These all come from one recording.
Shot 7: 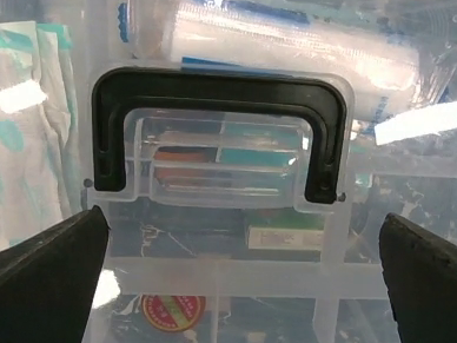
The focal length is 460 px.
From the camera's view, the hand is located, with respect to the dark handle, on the right.
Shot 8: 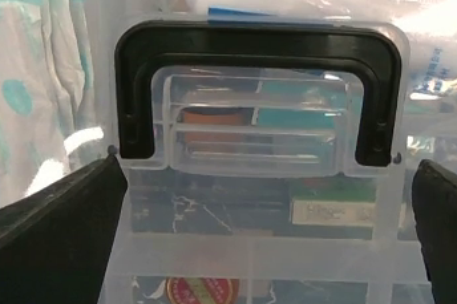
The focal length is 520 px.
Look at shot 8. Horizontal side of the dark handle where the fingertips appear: right
